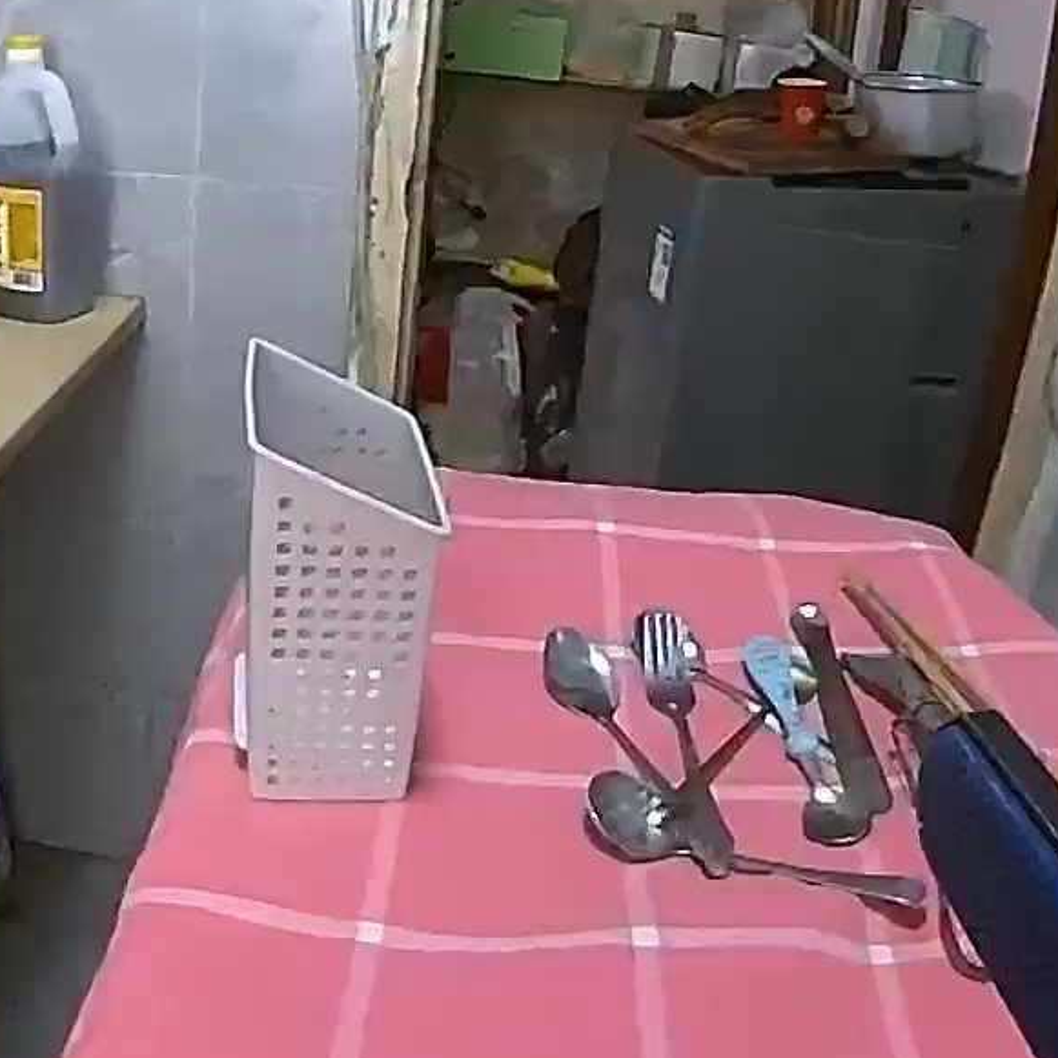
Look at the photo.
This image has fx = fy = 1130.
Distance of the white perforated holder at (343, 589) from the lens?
Somewhere near 41.9 cm.
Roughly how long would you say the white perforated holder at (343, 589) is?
Around 18.7 cm, longest side.
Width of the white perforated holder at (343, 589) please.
Looks like 7.1 cm.
